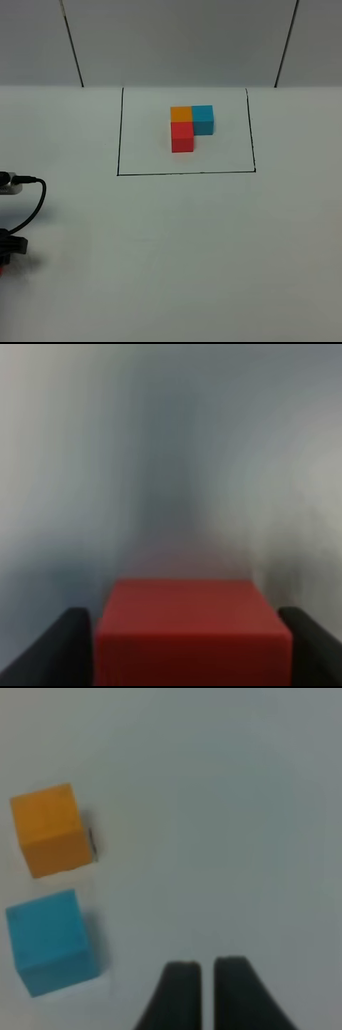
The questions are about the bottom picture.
The lateral shift required before the jaws line up with the blue cube at x=50, y=939 is 2.9 inches left.
The blue cube at x=50, y=939 is at a depth of 14.0 inches.
